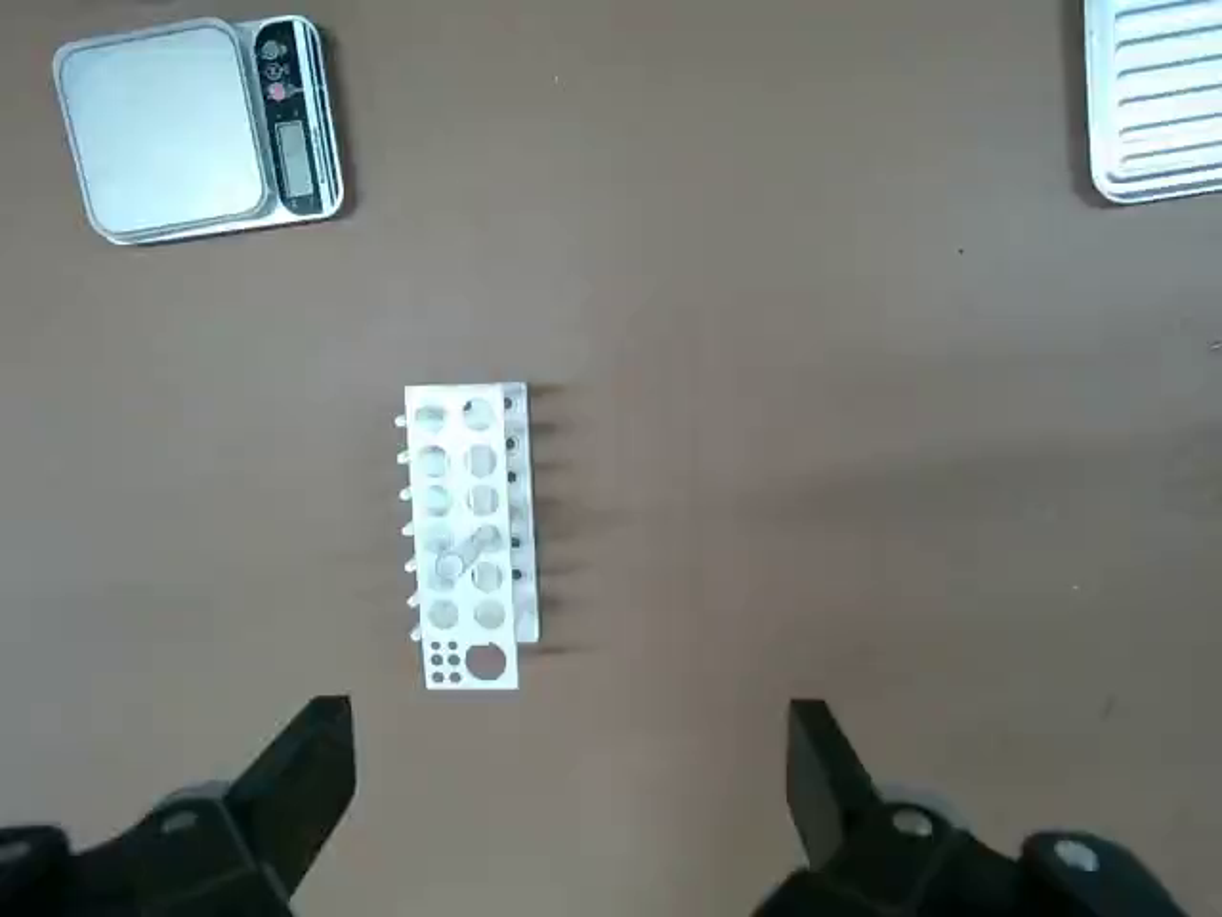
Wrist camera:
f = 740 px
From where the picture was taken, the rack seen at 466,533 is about 53cm away.
